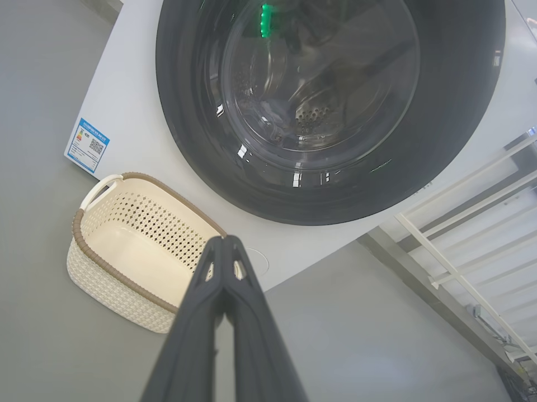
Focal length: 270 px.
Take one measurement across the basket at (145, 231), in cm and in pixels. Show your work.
Physical size ≈ 22.3 cm
Edge pixels: (102, 303), (171, 189)
Size in pixels = √((171 - 102)² + (303 - 189)²) = 133 px
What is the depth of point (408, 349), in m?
1.008
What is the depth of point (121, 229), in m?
0.548
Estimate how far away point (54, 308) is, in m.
0.398
